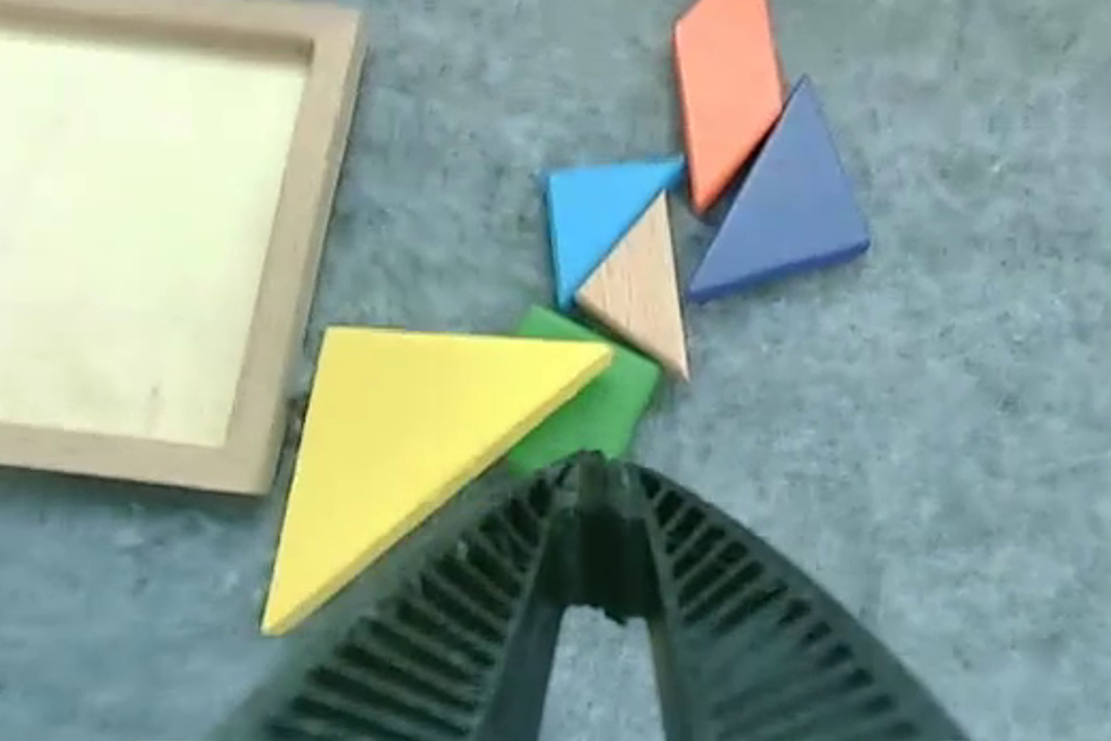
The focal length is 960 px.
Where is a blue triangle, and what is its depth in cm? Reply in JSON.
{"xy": [795, 221], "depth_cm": 22.8}
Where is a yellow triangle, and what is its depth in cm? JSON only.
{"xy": [415, 413], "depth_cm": 20.6}
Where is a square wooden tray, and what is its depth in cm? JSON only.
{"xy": [154, 131], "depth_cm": 23.6}
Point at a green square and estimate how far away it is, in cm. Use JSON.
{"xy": [599, 419], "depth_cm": 21.4}
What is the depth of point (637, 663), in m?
0.208
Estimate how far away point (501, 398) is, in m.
0.204
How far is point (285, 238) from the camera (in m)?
0.223
